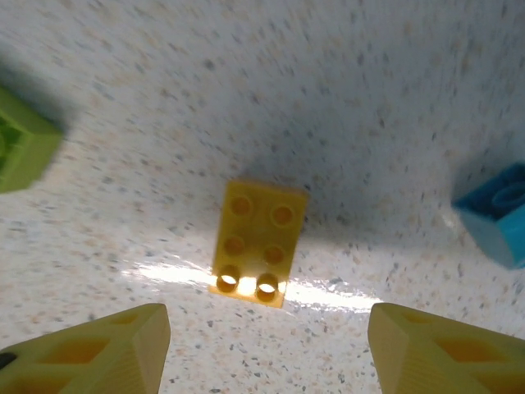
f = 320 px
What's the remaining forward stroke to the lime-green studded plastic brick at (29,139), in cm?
5.6 cm.

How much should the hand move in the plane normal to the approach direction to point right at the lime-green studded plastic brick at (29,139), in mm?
Left by 95 mm, up by 38 mm.

